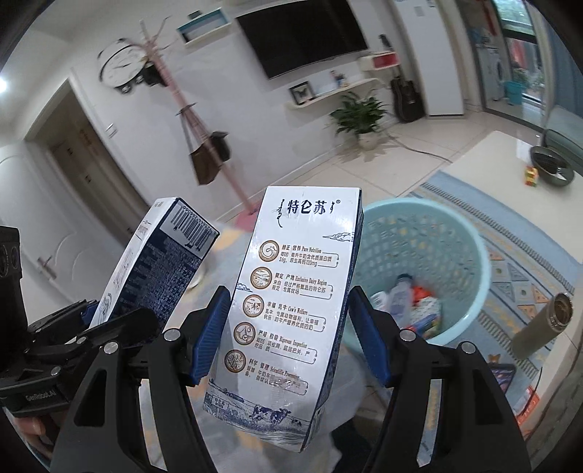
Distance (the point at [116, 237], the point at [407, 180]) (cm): 353
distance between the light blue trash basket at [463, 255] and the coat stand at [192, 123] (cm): 151
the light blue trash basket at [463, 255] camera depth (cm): 28
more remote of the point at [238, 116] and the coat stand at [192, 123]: point at [238, 116]
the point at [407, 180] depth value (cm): 134
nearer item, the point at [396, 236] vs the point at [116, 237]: point at [396, 236]
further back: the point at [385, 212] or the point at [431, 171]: point at [431, 171]
